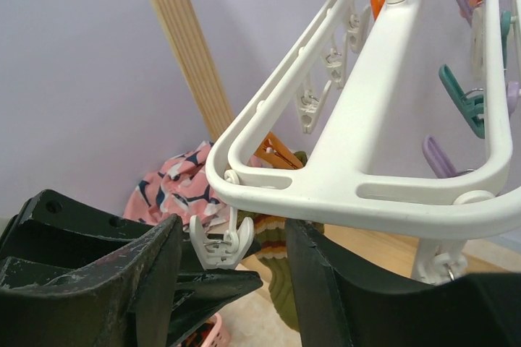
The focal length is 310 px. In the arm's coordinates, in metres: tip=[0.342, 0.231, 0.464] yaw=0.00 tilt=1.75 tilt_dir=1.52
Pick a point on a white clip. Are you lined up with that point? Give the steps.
White clip: pixel (221, 253)
Going straight down, the gripper lands at: (235, 218)
Offset right in the image ≈ -0.015 m
Offset up in the image ≈ 0.001 m
Image right, in the arm's axes = (cos(yaw), sin(yaw)) = (cos(0.00), sin(0.00)) = (1.000, 0.000)
Image up, in the arm's axes = (-sin(yaw), cos(yaw)) = (0.000, 1.000)
Move = offset right × image right + offset up × image up = -0.015 × (1.000, 0.000) + 0.001 × (0.000, 1.000) = (-0.015, 0.001) m
New position = tip + move = (0.342, 0.231) + (-0.015, 0.001) = (0.327, 0.232) m
Distance to move = √((-0.015)² + 0.001²) = 0.015 m
Lined up (within 0.02 m)? 0.015 < 0.02, so yes
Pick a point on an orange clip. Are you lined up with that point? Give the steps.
Orange clip: pixel (272, 152)
Going straight down, the gripper lands at: (235, 218)
Offset right in the image ≈ 0.019 m
Offset up in the image ≈ 0.077 m
Image right, in the arm's axes = (cos(yaw), sin(yaw)) = (cos(0.00), sin(0.00)) = (1.000, 0.000)
Image up, in the arm's axes = (-sin(yaw), cos(yaw)) = (0.000, 1.000)
Move = offset right × image right + offset up × image up = 0.019 × (1.000, 0.000) + 0.077 × (0.000, 1.000) = (0.019, 0.077) m
New position = tip + move = (0.342, 0.231) + (0.019, 0.077) = (0.361, 0.308) m
Distance to move = √(0.019² + 0.077²) = 0.079 m
Lined up (within 0.02 m)? 0.079 ≥ 0.02, so no
